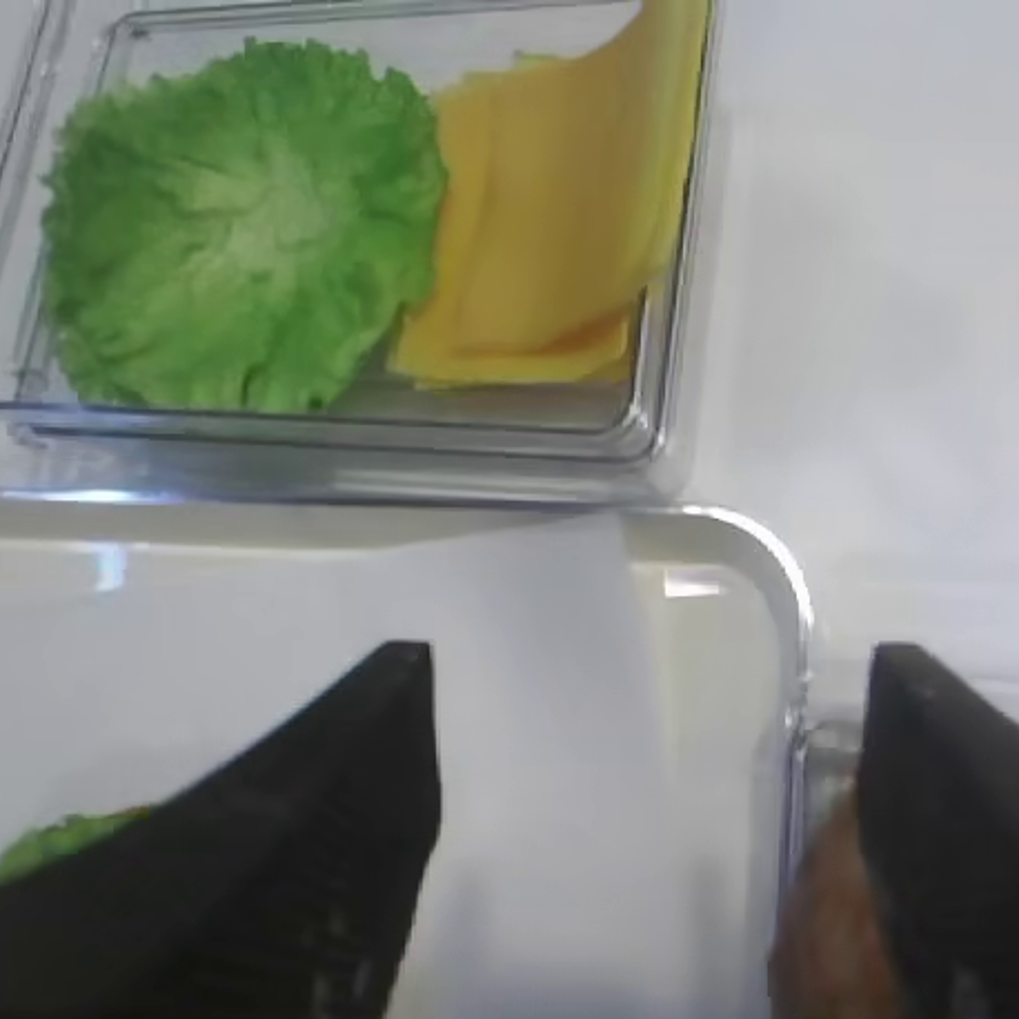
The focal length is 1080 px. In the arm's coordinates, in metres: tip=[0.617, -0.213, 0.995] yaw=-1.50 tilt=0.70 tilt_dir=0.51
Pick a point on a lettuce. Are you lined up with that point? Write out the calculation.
Lettuce: pixel (243, 212)
Spot straight below the gripper: (862, 753)
Offset right in the image ≈ -0.170 m
Offset up in the image ≈ 0.155 m
Image right, in the arm's axes = (cos(yaw), sin(yaw)) = (cos(-1.50), sin(-1.50)) = (0.071, -0.997)
Image up, in the arm's axes = (-sin(yaw), cos(yaw)) = (0.997, 0.071)
Move = offset right * image right + offset up * image up = -0.170 * (0.071, -0.997) + 0.155 * (0.997, 0.071) = (0.142, 0.180) m
New position = tip + move = (0.617, -0.213) + (0.142, 0.180) = (0.759, -0.033) m
Length of the move = sqrt(0.142^2 + 0.180^2) = 0.229 m
Lined up (within 0.02 m)? 0.229 >= 0.02, so no
